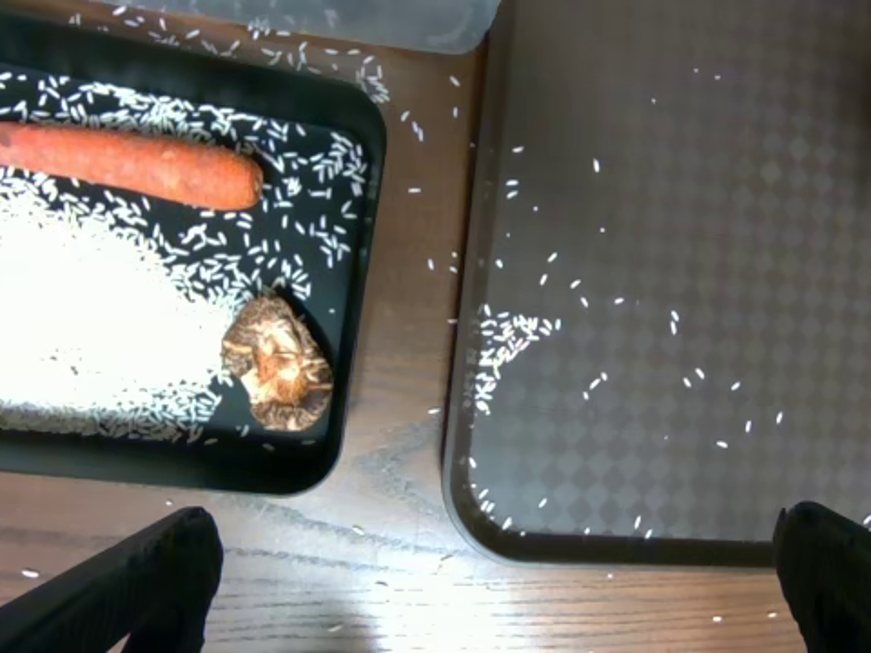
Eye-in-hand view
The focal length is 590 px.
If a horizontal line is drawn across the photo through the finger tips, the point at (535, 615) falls below it.
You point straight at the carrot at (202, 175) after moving 13.2 centimetres to the left and 1.8 centimetres up.
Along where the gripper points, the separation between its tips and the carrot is 19.4 centimetres.
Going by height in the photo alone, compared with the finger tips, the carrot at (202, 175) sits higher.
